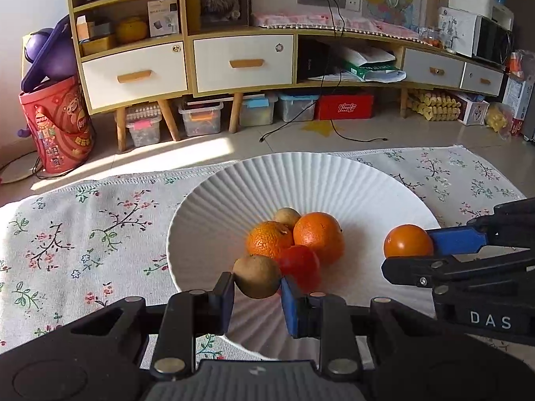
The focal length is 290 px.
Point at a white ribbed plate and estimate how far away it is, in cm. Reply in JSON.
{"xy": [226, 211], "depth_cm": 24.2}
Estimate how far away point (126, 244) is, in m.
0.245
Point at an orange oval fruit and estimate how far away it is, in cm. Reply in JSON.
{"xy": [408, 242], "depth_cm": 16.4}
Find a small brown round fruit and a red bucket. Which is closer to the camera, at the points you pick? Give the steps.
Small brown round fruit: at (257, 276), depth ≈ 14.6 cm
Red bucket: at (57, 125), depth ≈ 85.3 cm
Comparison: 14.6 < 85.3
Closer to the camera: small brown round fruit
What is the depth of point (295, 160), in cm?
28.2
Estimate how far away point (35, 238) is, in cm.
23.2
